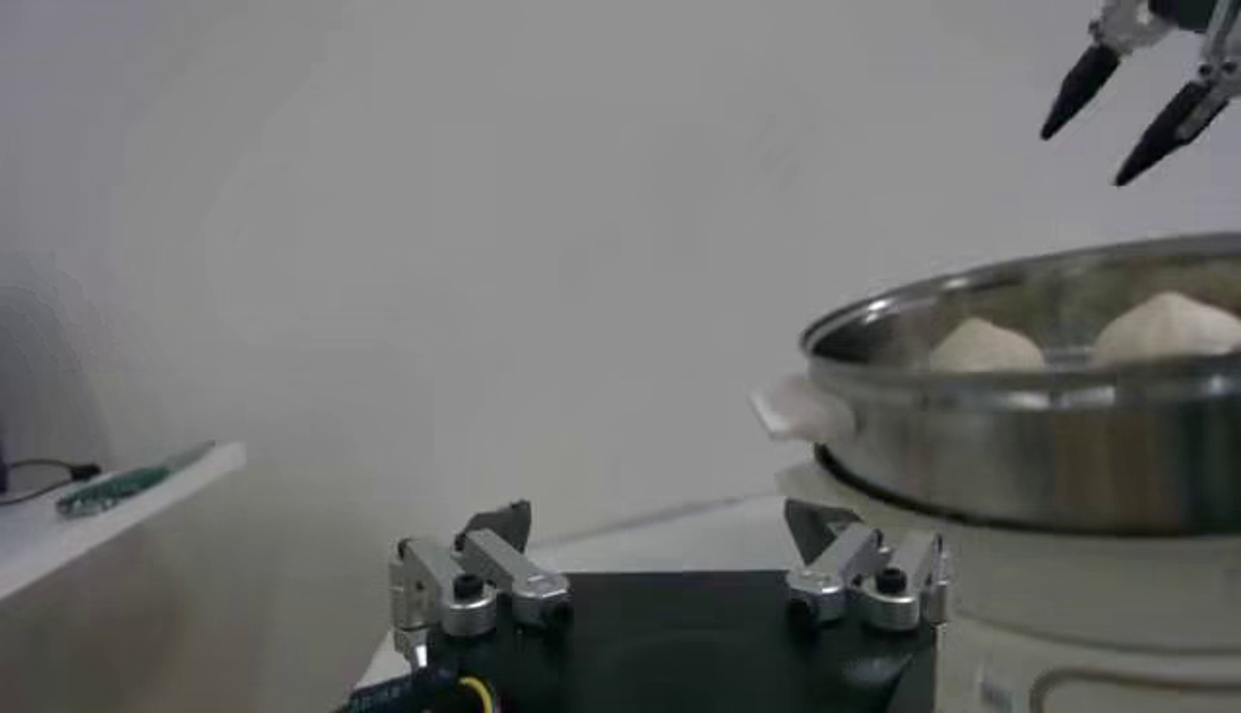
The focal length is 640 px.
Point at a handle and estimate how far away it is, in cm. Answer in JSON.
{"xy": [803, 415], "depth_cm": 35.3}
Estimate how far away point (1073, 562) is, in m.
0.270
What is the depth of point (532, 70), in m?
0.630
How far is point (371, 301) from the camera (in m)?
0.682
